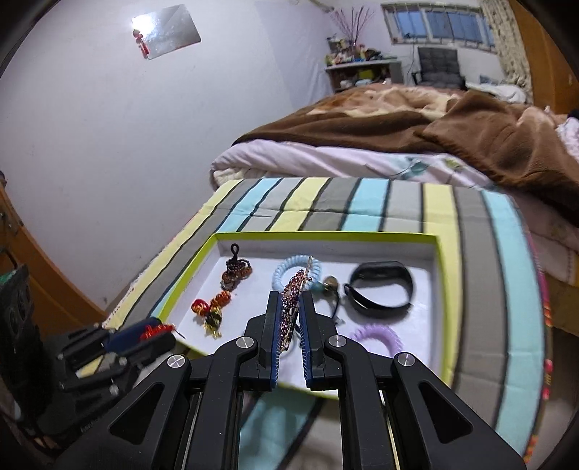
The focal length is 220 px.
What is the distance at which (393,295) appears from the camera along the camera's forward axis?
0.187 meters

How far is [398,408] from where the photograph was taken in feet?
0.168

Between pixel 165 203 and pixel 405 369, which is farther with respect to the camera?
pixel 165 203

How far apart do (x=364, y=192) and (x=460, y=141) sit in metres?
0.335

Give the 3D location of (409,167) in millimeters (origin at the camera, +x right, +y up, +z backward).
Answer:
(252, 156, -396)

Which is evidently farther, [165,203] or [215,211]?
[165,203]

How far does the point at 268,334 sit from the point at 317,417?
0.115 metres

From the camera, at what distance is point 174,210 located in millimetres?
1251

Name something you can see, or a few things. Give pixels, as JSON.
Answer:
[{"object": "pale blue coiled hair tie", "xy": [290, 266]}, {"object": "slim purple-and-gold beaded bracelet", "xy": [295, 289]}]

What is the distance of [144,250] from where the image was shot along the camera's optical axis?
116.5 cm

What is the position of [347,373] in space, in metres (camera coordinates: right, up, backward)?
(0.019, -0.042, -0.061)

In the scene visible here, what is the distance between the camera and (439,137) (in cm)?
39.4

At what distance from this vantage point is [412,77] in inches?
57.84

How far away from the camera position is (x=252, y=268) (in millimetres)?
263

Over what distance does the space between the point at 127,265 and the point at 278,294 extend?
1.387 m

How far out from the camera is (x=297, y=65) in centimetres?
155.2

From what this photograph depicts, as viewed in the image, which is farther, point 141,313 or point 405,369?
point 141,313

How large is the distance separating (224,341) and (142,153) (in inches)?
48.85
